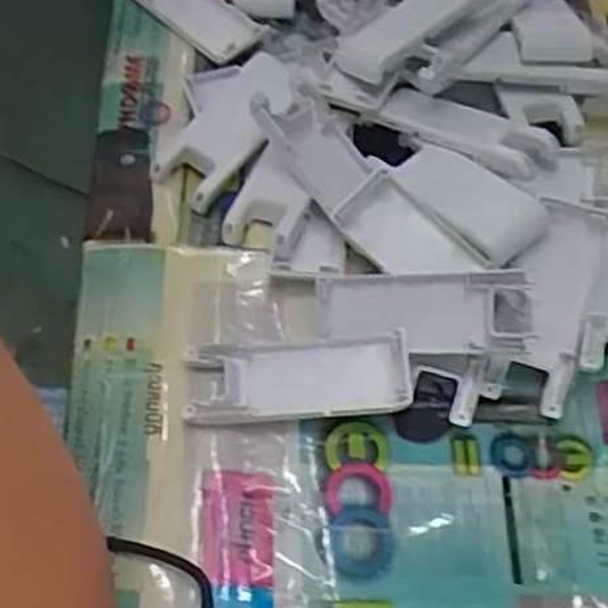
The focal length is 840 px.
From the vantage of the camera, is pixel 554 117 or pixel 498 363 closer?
pixel 498 363

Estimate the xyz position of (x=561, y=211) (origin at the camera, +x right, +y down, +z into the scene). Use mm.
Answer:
(129, -46, 429)

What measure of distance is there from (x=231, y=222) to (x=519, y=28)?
206 millimetres

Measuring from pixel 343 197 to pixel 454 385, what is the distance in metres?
0.114

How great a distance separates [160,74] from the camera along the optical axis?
1.650ft

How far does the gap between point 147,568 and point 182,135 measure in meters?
0.243

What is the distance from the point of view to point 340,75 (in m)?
0.484

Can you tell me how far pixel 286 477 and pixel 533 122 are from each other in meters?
0.247

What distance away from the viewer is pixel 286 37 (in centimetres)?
53.1

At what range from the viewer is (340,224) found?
1.424 ft

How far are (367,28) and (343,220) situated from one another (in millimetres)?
150

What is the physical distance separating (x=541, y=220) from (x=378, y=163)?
3.54 inches

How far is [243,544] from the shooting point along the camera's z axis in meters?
0.372

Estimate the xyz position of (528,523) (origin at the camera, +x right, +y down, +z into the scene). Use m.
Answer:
(0.102, 0.100, 0.386)

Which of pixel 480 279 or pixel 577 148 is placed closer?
pixel 480 279

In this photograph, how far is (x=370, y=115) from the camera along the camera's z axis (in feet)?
1.539

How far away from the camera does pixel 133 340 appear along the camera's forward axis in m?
0.416

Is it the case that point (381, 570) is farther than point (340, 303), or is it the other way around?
point (340, 303)

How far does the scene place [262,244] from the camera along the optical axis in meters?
0.448

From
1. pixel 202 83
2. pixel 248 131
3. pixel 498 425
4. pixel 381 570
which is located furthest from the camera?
pixel 202 83

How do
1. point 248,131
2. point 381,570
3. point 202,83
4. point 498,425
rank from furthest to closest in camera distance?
point 202,83 > point 248,131 > point 498,425 > point 381,570

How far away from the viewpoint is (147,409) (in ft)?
1.303

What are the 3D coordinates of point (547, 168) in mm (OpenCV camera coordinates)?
(135, -75, 475)
